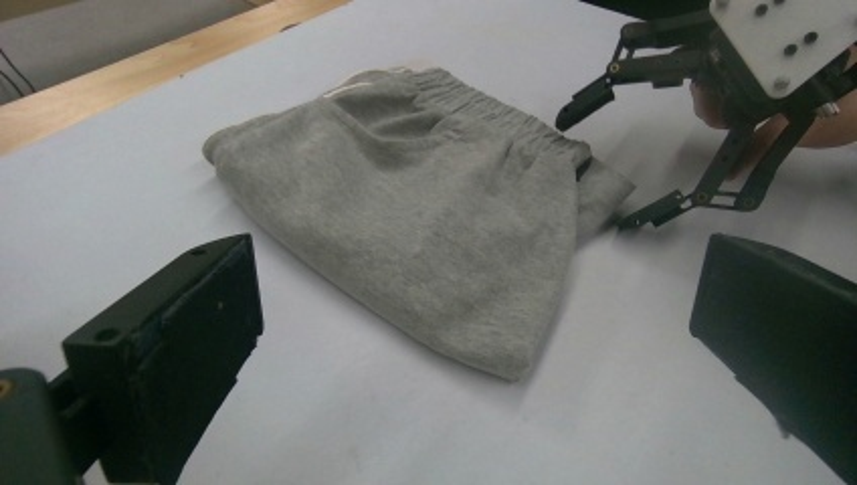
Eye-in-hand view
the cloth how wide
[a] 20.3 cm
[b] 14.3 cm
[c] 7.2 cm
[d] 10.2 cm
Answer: [a] 20.3 cm
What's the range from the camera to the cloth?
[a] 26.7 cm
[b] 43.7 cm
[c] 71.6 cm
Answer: [a] 26.7 cm
